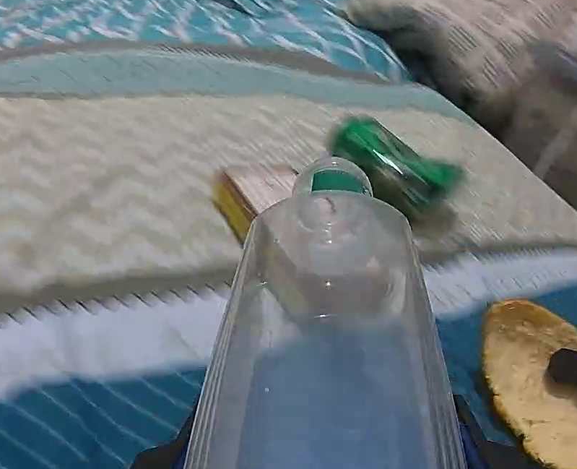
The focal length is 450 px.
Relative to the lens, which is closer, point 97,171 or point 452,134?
point 97,171

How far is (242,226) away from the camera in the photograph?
26.8 centimetres

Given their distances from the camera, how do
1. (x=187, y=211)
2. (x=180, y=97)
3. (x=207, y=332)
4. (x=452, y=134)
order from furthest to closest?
(x=452, y=134), (x=180, y=97), (x=187, y=211), (x=207, y=332)

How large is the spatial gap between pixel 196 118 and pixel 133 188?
0.135 meters

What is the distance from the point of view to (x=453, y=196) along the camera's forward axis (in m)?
0.409

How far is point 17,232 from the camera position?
22.5 centimetres

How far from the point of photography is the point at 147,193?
0.287 meters

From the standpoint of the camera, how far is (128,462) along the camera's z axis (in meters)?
0.146

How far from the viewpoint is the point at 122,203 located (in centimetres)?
27.2

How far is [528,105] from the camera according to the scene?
71.1 cm

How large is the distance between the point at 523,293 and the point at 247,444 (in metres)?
0.299

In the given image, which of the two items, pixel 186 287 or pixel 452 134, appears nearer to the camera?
pixel 186 287

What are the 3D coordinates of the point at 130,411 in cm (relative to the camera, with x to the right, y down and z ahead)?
(-6.6, 7.0, 16.3)

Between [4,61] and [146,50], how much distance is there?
173 millimetres

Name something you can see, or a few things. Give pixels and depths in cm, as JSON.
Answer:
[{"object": "yellow peel", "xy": [524, 394], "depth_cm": 19.6}]

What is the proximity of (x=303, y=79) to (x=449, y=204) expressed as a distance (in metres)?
0.282

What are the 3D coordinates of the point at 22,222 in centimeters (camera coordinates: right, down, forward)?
(-16.1, -1.3, 23.3)

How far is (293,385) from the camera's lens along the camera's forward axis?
0.291 feet
